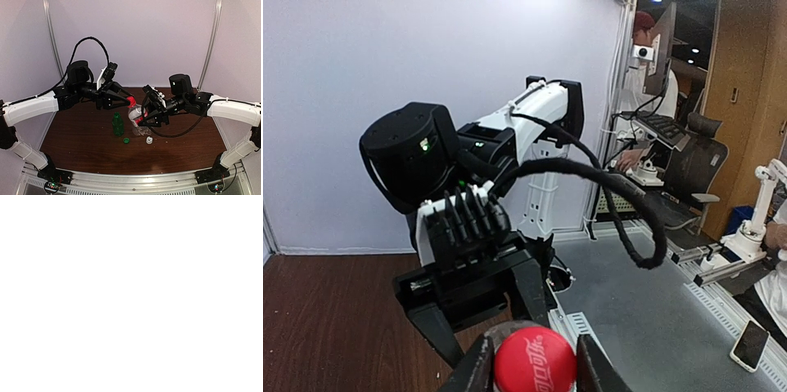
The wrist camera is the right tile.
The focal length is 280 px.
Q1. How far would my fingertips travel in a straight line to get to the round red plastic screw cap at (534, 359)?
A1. My estimate: 1.2cm.

